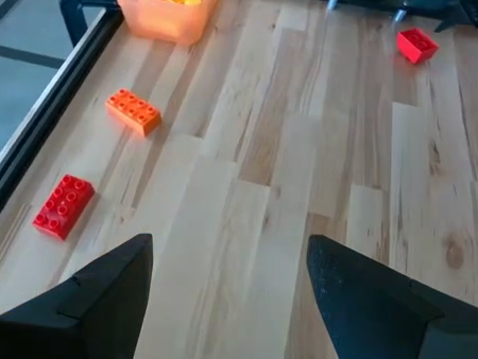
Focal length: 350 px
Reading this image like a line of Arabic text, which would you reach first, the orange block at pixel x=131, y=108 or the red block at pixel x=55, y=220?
The orange block.

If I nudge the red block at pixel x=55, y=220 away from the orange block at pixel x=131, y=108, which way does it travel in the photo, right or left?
Left.

